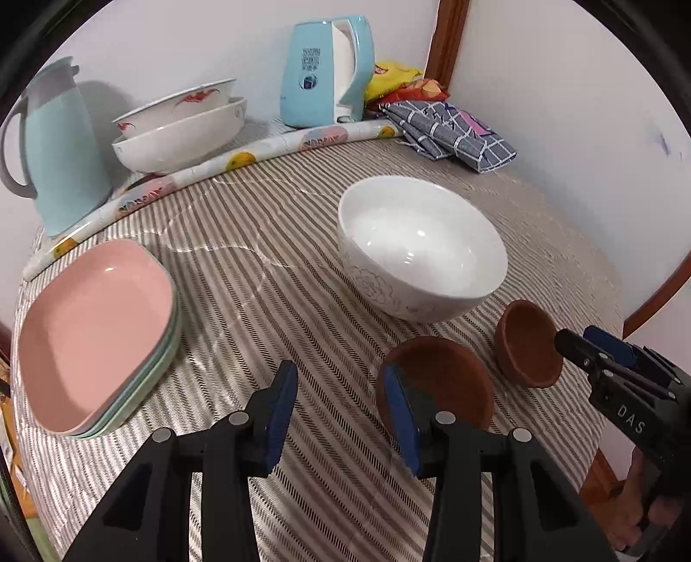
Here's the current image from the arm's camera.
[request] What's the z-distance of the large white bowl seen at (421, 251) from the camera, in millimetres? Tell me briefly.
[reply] Somewhere near 214 millimetres.
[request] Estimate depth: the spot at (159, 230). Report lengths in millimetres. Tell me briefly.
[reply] Its depth is about 215 millimetres.
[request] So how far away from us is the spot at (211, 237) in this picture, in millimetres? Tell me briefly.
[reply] The camera is 216 millimetres from the spot at (211, 237).
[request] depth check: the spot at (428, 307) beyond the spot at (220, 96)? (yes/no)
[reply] no
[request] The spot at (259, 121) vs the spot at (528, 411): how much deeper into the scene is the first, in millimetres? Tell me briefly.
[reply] Looks like 243 millimetres.
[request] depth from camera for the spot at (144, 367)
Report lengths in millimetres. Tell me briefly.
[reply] Estimated at 112 millimetres.
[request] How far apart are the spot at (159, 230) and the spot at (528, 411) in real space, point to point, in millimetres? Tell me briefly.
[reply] That's roughly 371 millimetres.
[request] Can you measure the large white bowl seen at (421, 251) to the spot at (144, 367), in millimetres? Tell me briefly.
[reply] approx 216 millimetres
